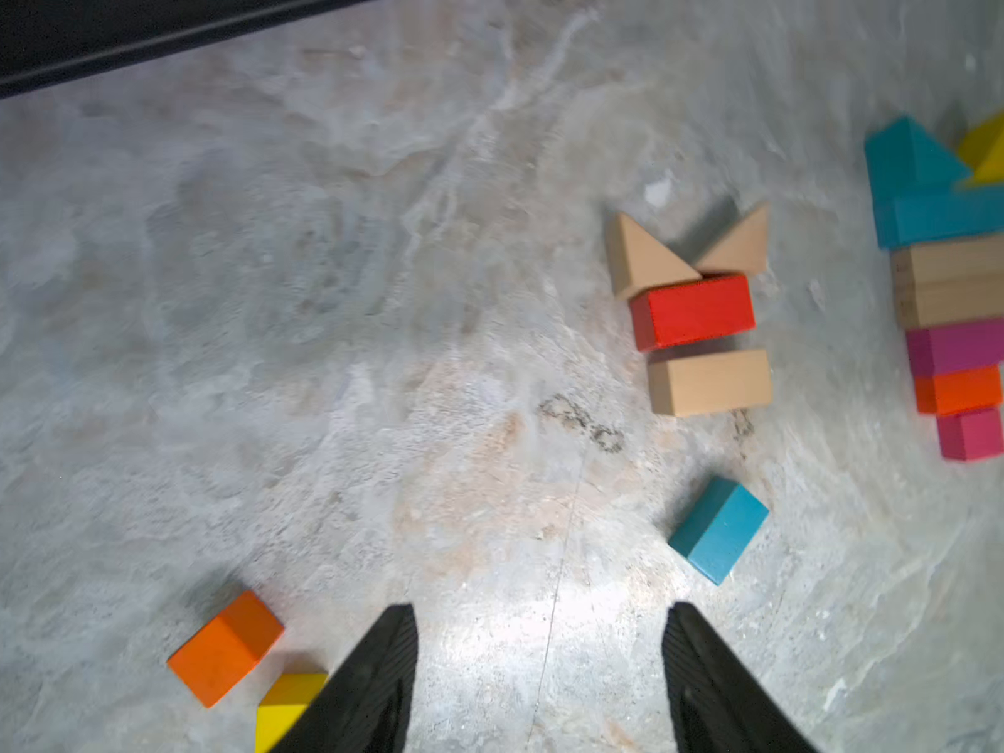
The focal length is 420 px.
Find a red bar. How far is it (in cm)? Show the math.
Location: (693, 312)
Edges: (634, 323), (751, 301)
Span in pixels = sqrt((751 - 634)^2 + (323 - 301)^2) = 119 px
Physical span ≈ 6.5 cm
Distance = focal length * physical span / span in pixels = 420 * 6.5 / 119 = 22.9 cm
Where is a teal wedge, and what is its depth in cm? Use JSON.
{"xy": [907, 155], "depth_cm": 25.3}
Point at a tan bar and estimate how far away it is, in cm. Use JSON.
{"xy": [712, 381], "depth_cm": 23.0}
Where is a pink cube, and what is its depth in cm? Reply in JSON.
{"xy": [972, 434], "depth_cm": 26.6}
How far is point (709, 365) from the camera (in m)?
0.230
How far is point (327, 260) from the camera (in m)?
0.233
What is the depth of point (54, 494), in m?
0.214
